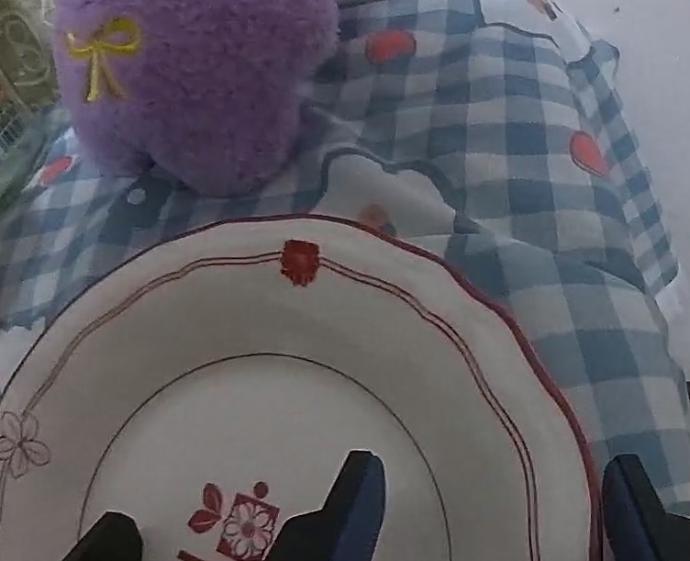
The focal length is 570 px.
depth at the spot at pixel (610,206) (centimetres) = 17.1
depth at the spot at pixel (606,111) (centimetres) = 27.6
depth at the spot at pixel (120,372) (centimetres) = 16.4
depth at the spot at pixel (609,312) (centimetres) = 13.9
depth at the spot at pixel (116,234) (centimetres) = 22.5
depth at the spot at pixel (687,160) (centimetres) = 36.2
